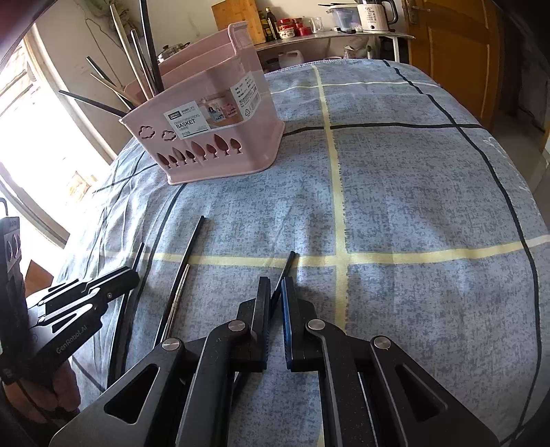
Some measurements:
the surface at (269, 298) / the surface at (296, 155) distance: 14.3 cm
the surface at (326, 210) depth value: 14.8 cm
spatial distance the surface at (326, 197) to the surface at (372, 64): 39.0 cm
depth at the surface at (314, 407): 8.2 cm
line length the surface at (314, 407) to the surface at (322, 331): 5.6 cm
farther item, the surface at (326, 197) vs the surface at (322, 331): the surface at (326, 197)
